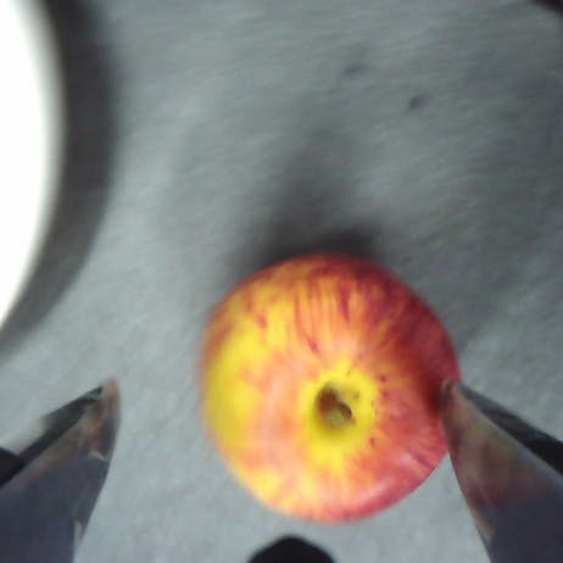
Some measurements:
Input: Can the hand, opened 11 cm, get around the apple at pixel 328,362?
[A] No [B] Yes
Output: B
